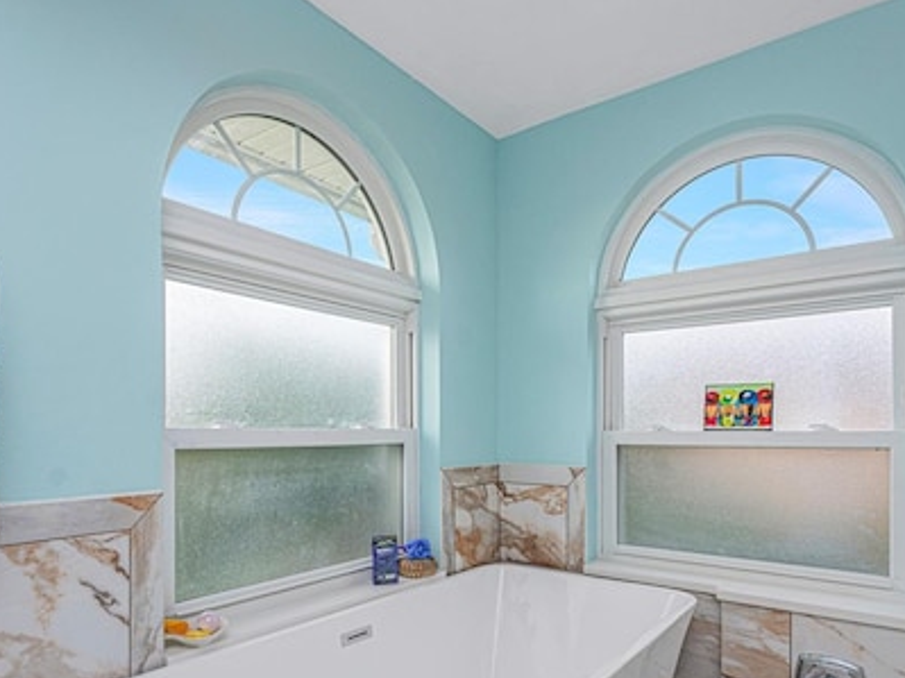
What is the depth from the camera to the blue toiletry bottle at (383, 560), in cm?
228.3
